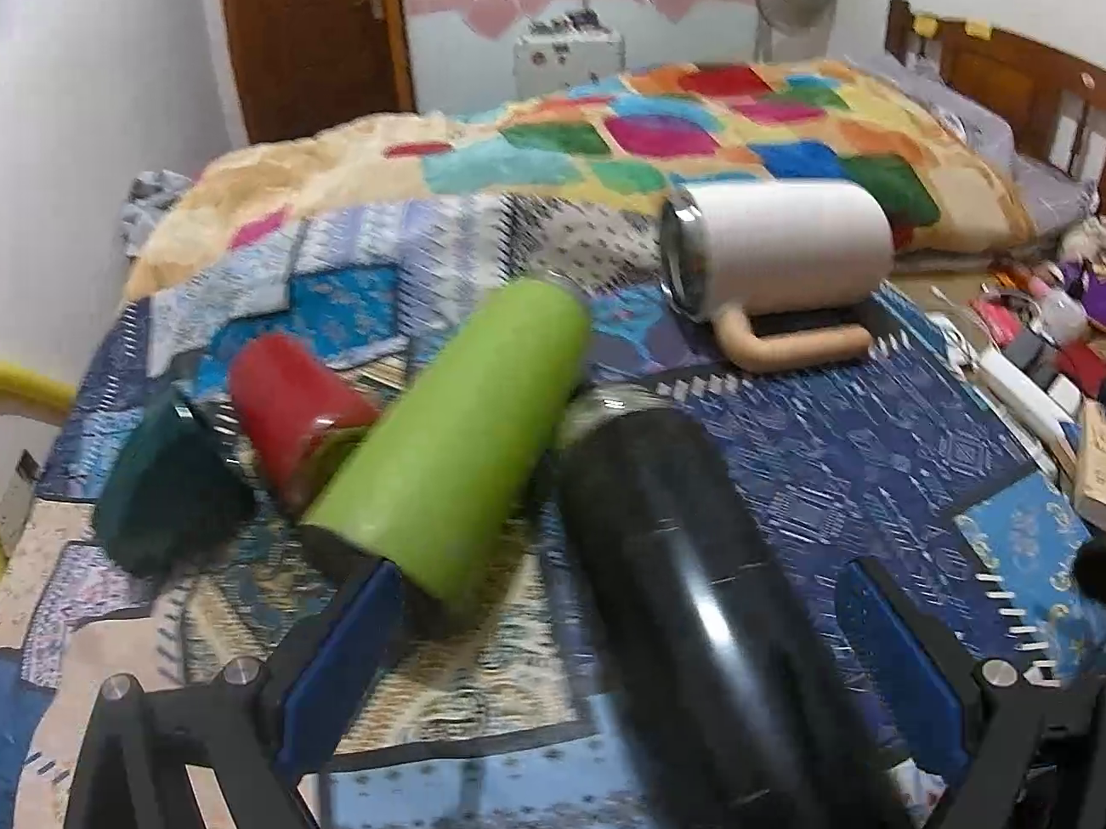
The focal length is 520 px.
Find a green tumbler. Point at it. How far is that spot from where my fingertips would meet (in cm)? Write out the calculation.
Where the fingertips would meet: pixel (619, 548), depth ~ 13.1 cm
Green tumbler: pixel (433, 483), depth ~ 16.2 cm
Forward = object depth - fingertip depth = 16.2 - 13.1 = 3.1 cm
Right of the fingertips ~ -6.1 cm
Down from the fingertips ~ -1.1 cm
Total distance = sqrt(forward**2 + right**2 + down**2) = sqrt(3.1**2 + (-6.1)**2 + (-1.1)**2) = 6.9 cm
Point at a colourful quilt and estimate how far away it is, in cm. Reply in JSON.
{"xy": [612, 142], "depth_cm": 66.2}
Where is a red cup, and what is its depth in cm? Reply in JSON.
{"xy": [305, 418], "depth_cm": 18.9}
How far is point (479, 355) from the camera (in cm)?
20.6
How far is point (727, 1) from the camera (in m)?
1.640
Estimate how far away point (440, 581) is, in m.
0.148
